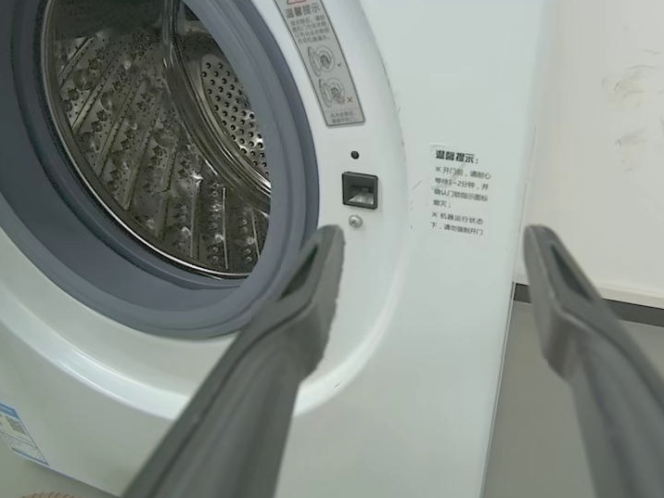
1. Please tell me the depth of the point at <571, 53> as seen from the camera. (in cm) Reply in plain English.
The distance from the camera to the point at <571, 53> is 67.6 centimetres.
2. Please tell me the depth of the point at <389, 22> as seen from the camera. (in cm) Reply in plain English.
The distance from the camera to the point at <389, 22> is 20.8 centimetres.
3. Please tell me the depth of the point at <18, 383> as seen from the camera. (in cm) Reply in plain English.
The distance from the camera to the point at <18, 383> is 57.1 centimetres.
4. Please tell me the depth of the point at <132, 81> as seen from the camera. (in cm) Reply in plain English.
The distance from the camera to the point at <132, 81> is 68.2 centimetres.
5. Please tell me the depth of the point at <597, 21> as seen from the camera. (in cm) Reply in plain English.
The distance from the camera to the point at <597, 21> is 63.6 centimetres.
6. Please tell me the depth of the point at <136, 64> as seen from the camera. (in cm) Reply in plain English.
The distance from the camera to the point at <136, 64> is 68.5 centimetres.
